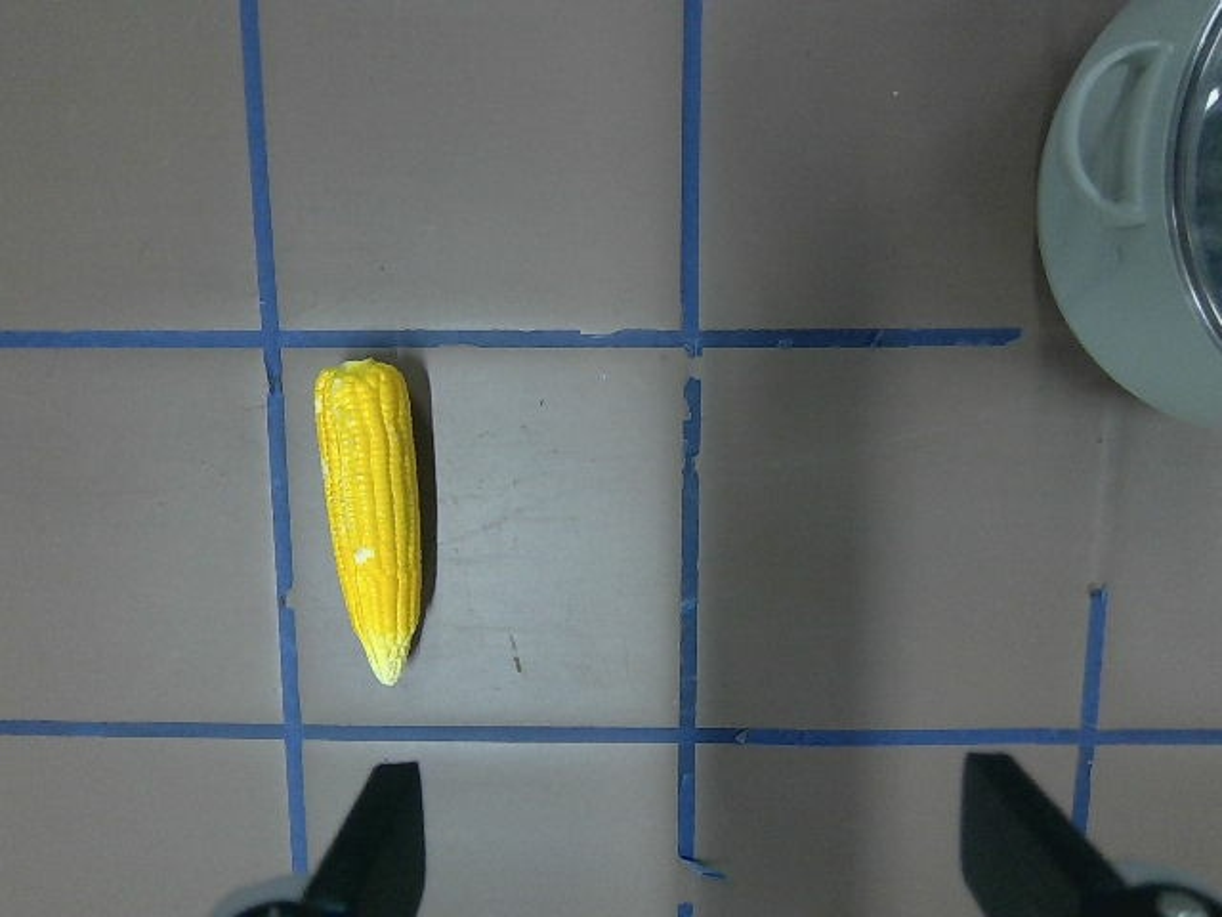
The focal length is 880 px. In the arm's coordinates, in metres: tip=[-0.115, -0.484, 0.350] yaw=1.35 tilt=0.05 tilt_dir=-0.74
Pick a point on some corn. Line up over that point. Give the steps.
Corn: pixel (363, 415)
Going straight down, the gripper lands at: (653, 471)
Offset right in the image ~ -0.153 m
Offset up in the image ~ 0.036 m
Image right, in the arm's axes = (cos(yaw), sin(yaw)) = (cos(1.35), sin(1.35)) = (0.219, 0.976)
Image up, in the arm's axes = (-sin(yaw), cos(yaw)) = (-0.976, 0.219)
Move = offset right * image right + offset up * image up = -0.153 * (0.219, 0.976) + 0.036 * (-0.976, 0.219) = (-0.069, -0.141) m
Goal = tip + move = (-0.115, -0.484) + (-0.069, -0.141) = (-0.184, -0.625) m
Length of the move = sqrt((-0.069)**2 + (-0.141)**2) = 0.157 m
Lined up already (within 0.02 m)? 0.157 >= 0.02, so no
